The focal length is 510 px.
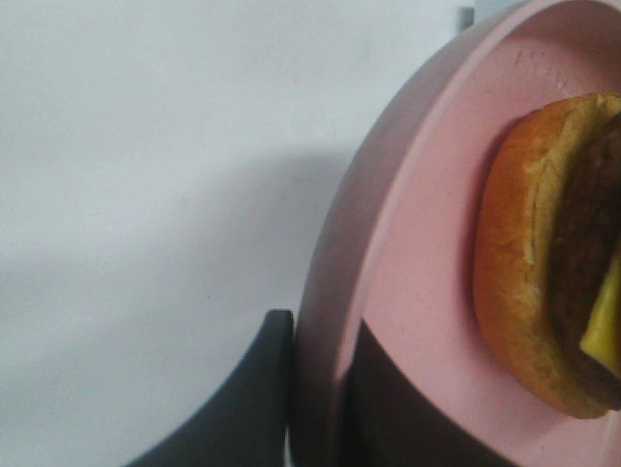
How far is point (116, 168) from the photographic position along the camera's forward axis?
0.812ft

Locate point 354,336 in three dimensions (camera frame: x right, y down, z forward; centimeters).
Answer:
(0.8, 1.8, 9.0)

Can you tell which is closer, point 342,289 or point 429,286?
point 342,289

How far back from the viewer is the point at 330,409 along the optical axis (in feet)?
0.293

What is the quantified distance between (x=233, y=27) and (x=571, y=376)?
230 millimetres

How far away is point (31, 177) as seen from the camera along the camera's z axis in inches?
8.89

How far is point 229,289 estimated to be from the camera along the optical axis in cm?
29.7

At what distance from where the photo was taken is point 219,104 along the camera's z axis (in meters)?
0.275

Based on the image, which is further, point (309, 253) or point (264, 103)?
point (309, 253)

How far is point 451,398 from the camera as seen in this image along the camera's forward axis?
15.4 cm

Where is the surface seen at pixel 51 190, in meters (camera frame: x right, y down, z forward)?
(-0.118, -0.020, 0.231)

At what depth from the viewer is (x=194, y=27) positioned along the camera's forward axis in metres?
0.260

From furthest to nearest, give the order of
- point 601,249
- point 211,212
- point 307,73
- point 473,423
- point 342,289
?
point 307,73
point 211,212
point 473,423
point 601,249
point 342,289

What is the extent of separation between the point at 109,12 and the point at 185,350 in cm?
17.6

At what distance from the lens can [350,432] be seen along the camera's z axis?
0.272ft

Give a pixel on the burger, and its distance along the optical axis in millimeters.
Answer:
(531, 263), 136 millimeters

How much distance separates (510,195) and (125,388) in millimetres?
216

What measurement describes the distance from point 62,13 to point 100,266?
11.7cm
